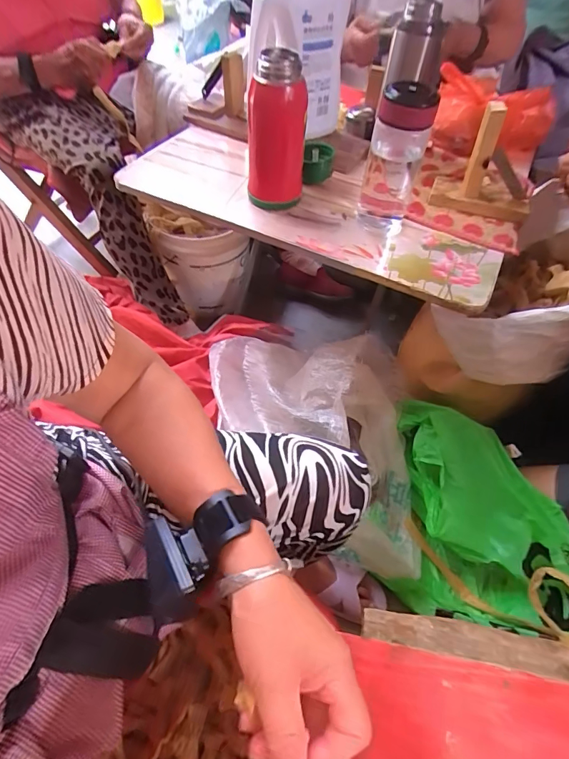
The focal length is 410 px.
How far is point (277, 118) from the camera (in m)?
0.550
